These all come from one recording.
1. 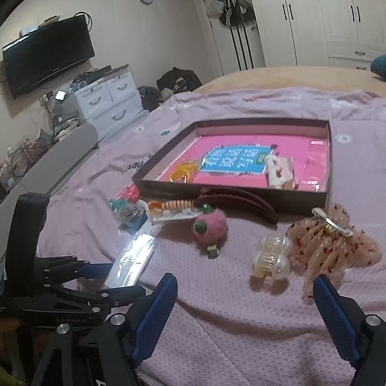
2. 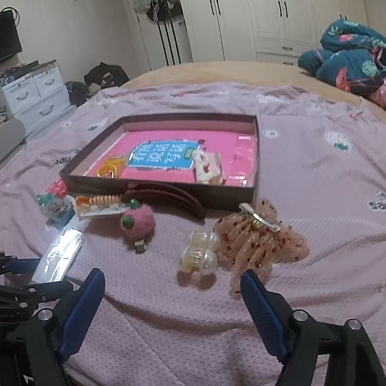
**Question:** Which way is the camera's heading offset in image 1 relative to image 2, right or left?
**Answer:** Left.

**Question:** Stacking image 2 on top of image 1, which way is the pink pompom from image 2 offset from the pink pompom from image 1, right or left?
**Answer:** Left.

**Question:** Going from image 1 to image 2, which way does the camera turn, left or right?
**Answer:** Right.

